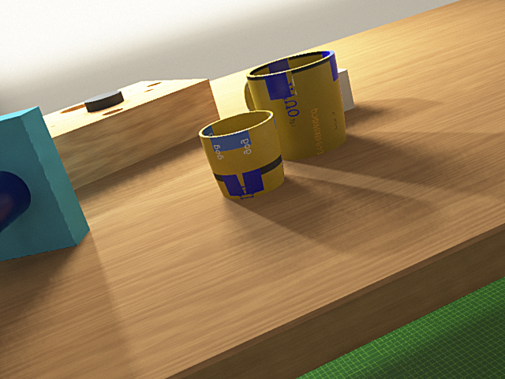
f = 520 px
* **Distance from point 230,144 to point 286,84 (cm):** 7.6
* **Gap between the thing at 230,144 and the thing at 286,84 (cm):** 1.7
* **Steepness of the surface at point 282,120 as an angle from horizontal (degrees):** 86
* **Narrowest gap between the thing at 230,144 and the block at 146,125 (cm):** 17.2
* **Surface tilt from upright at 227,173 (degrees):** 5
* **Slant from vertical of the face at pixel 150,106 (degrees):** 1
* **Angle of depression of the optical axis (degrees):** 21
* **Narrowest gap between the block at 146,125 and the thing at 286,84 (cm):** 11.2
